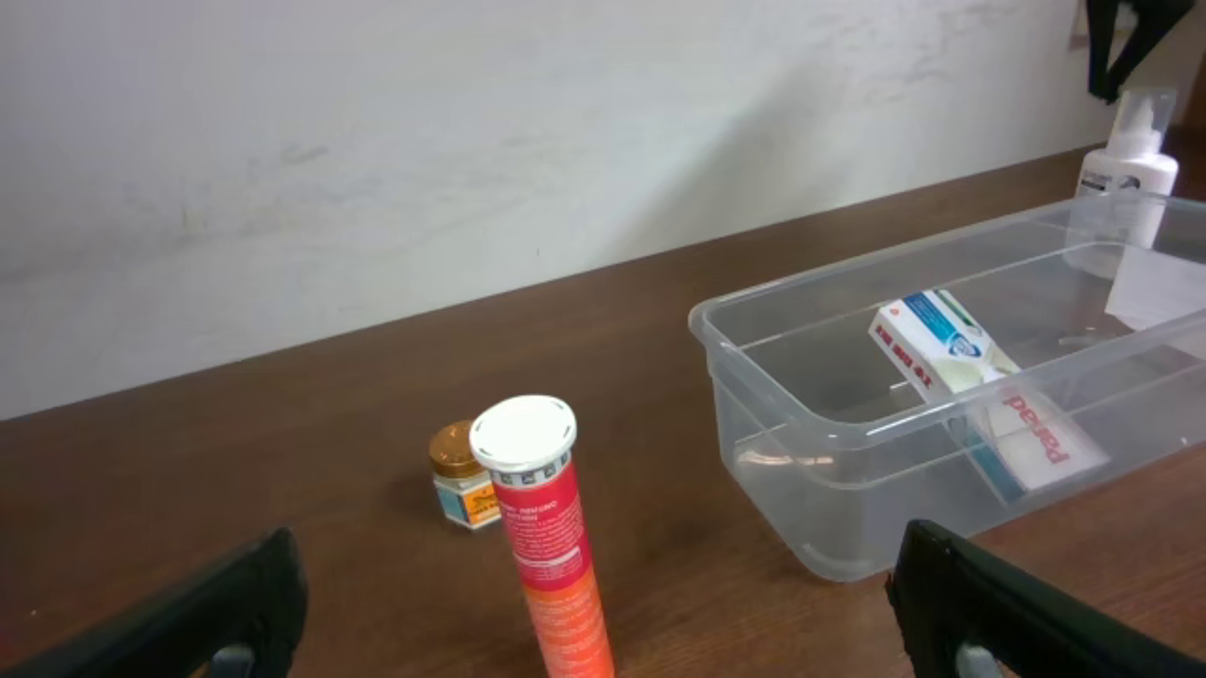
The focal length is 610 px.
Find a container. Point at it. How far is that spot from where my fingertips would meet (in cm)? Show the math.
Where the fingertips would meet: pixel (598, 556), depth ~ 9.5 cm
Container: pixel (848, 462), depth ~ 24.5 cm
Ahead = object depth - fingertip depth = 24.5 - 9.5 = 15.0 cm
Right of the fingertips ~ 9.9 cm
Down from the fingertips ~ 1.5 cm
Total distance = sqrt(ahead**2 + right**2 + down**2) = sqrt(15.0**2 + 9.9**2 + 1.5**2) = 18.0 cm
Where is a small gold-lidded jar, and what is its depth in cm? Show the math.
Location: (462, 479)
Edges: (444, 428), (477, 528)
Span in the image = sqrt((477 - 444)**2 + (528 - 428)**2) = 105 px
Actual span ~ 6.0 cm
Depth = focal length * actual span / span in the image = 610 * 6.0 / 105 = 34.9 cm
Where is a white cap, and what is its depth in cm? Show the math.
Location: (521, 434)
Edges: (470, 434), (575, 434)
Span in the image = 575 - 470 = 105 px
Actual span ~ 3.3 cm
Depth = focal length * actual span / span in the image = 610 * 3.3 / 105 = 19.2 cm
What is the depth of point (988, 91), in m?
0.72
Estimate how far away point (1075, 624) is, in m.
0.06
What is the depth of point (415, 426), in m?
0.45
